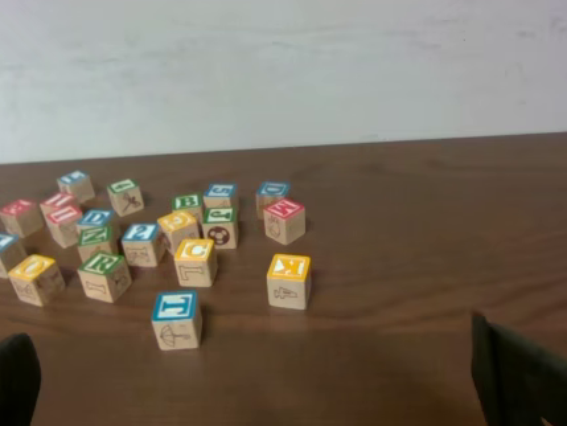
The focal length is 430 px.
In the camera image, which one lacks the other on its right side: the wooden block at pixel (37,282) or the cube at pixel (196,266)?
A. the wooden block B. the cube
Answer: B
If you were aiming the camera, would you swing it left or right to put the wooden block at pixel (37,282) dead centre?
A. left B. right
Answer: A
